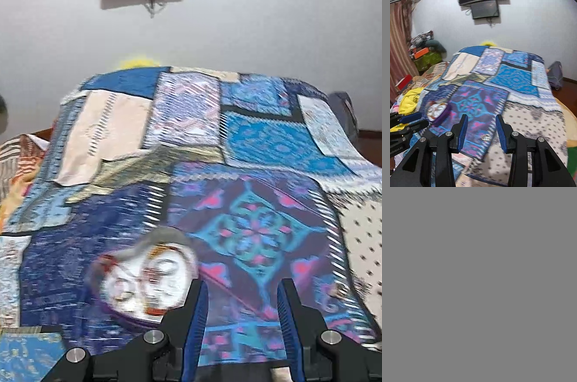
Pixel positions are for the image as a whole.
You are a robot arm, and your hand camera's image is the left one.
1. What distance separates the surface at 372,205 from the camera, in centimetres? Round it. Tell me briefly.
The surface at 372,205 sits 29 centimetres from the camera.
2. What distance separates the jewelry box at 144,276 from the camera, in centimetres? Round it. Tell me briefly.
The jewelry box at 144,276 sits 22 centimetres from the camera.
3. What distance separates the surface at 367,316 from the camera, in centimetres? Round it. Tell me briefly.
The surface at 367,316 sits 19 centimetres from the camera.
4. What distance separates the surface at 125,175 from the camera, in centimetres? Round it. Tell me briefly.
The surface at 125,175 sits 43 centimetres from the camera.
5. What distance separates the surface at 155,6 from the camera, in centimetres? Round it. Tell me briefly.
The surface at 155,6 sits 110 centimetres from the camera.
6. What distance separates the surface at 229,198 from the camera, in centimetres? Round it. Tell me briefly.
The surface at 229,198 sits 30 centimetres from the camera.
